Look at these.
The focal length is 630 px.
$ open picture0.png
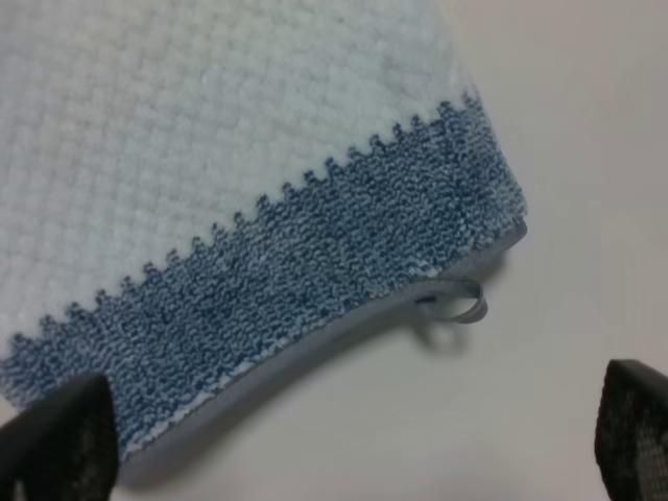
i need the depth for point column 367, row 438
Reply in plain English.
Close to 22 centimetres.
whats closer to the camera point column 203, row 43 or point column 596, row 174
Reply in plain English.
Point column 203, row 43 is the nearer one.
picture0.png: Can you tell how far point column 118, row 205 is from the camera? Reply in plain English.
Estimated at 19 centimetres.
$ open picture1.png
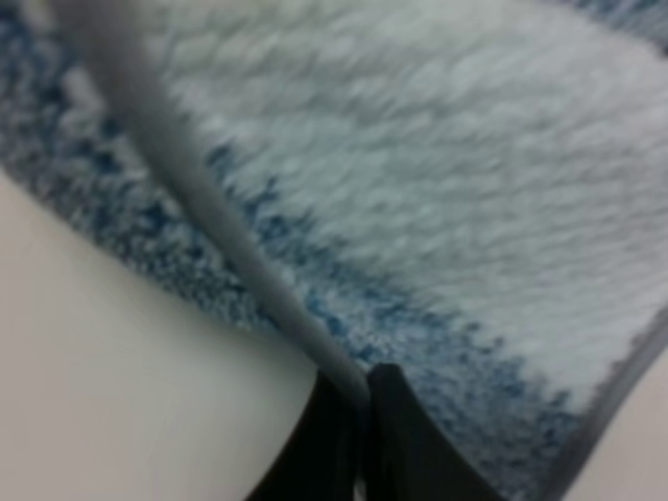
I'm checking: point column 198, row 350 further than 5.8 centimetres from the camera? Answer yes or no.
yes
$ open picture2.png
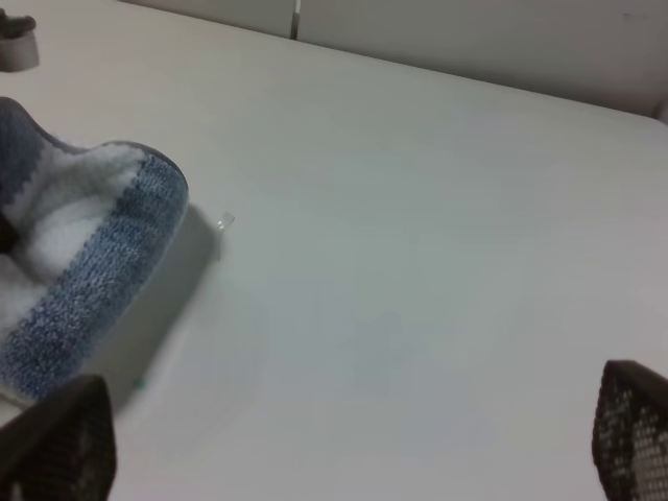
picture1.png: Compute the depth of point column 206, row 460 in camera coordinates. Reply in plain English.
That's 15 centimetres.
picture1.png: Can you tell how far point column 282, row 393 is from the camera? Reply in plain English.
It's about 15 centimetres away.
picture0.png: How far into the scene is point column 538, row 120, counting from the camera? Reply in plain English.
23 centimetres or so.
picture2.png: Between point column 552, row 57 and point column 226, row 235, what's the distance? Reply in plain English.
roughly 37 centimetres
